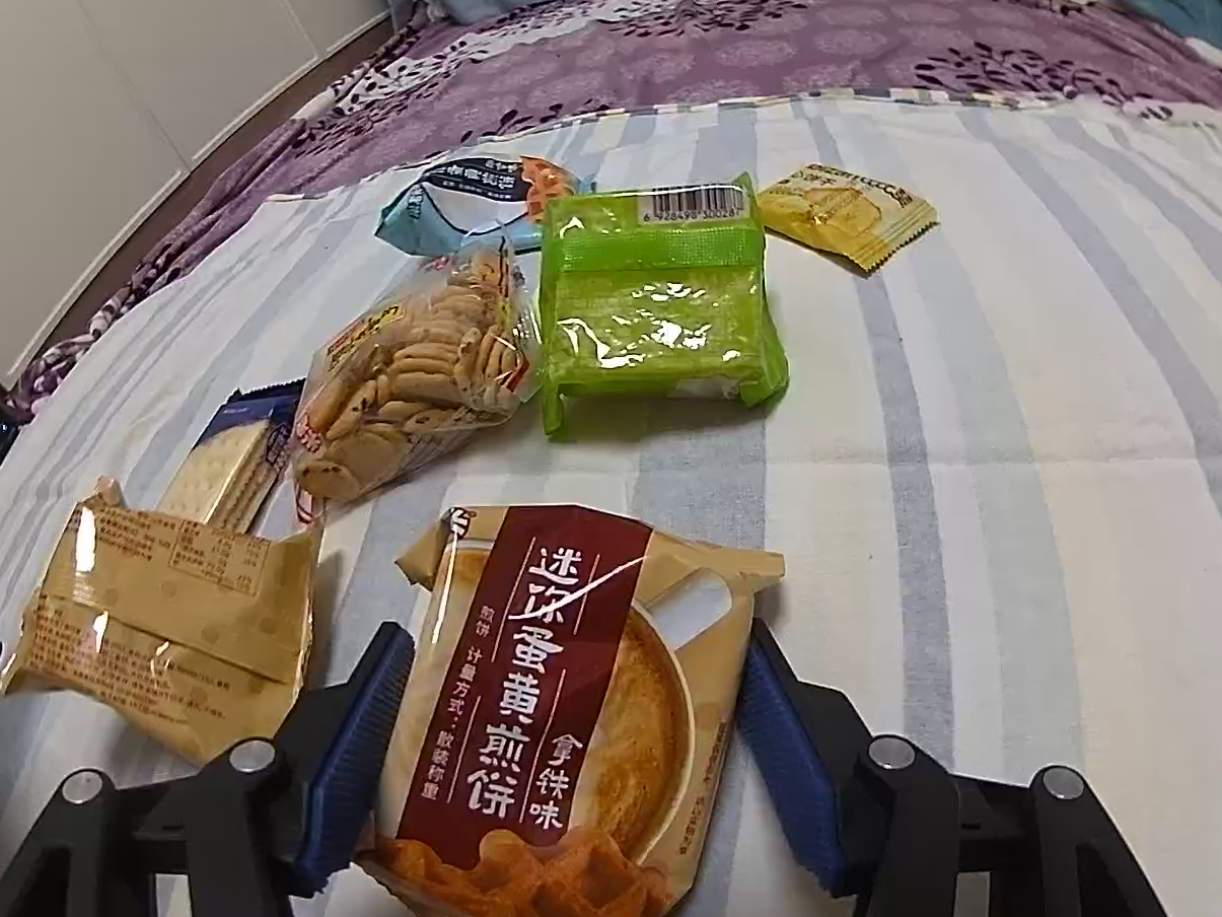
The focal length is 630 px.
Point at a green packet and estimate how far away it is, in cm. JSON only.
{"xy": [656, 320], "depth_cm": 15.7}
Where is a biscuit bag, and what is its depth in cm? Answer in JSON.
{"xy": [413, 380], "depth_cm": 17.5}
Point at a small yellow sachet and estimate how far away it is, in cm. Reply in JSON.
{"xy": [849, 213], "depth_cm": 19.8}
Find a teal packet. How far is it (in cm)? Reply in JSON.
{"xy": [474, 198], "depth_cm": 28.2}
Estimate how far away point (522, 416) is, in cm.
19.3
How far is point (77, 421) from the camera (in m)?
0.377
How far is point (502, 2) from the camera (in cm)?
108.2
